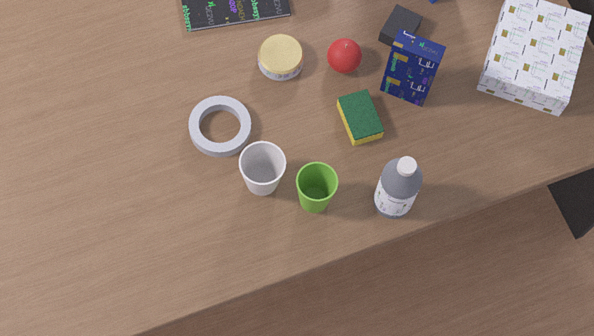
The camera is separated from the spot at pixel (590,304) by 7 feet.
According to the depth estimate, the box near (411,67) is 5 feet from the camera.
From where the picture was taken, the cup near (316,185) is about 5 feet away.
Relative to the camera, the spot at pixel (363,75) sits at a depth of 6 feet.
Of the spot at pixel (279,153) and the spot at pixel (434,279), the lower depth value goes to the spot at pixel (279,153).
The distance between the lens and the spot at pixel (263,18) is 6 feet.
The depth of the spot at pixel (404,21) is 6 feet.
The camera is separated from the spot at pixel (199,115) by 5 feet.
